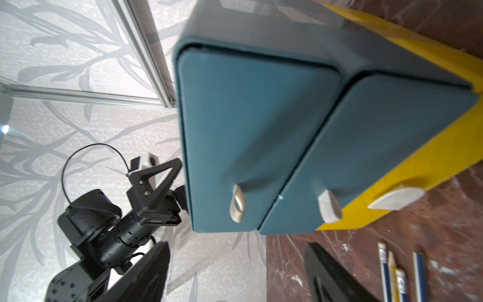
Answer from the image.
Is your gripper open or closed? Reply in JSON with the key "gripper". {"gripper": "open"}
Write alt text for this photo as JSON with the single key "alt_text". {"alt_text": "Tilted wrist-camera view of a small cabinet with blue fronts and white handles on a brown surface, with a black robot arm in front of a wall with a branch pattern."}
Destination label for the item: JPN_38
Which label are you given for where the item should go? The item should go to the place labelled JPN_38.
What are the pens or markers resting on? They are resting on the brown, marbled-looking surface next to the small cabinet.
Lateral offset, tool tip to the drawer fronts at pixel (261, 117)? Right: 0.5 inches
